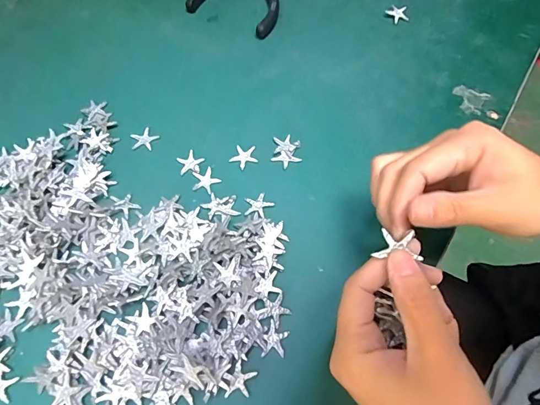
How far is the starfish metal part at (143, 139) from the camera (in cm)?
33.8
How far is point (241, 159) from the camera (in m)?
0.33
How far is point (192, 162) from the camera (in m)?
0.33
